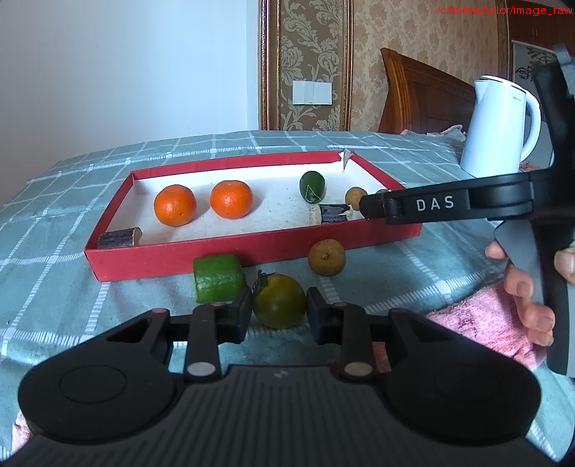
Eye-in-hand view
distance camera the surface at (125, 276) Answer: approx. 0.185 m
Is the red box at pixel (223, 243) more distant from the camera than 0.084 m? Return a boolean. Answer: true
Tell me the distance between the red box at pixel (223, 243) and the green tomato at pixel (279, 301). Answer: approx. 0.067 m
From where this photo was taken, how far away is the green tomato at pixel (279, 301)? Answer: approx. 0.142 m
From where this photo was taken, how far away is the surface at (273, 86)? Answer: approx. 0.800 m
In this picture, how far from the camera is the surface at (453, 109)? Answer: approx. 1.256 m
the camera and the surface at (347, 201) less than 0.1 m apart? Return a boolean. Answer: false
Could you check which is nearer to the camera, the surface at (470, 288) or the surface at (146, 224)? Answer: the surface at (470, 288)
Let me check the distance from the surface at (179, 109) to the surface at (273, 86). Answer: approx. 0.324 m
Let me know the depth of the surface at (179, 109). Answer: approx. 0.777 m
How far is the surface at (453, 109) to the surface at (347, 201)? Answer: approx. 1.536 m
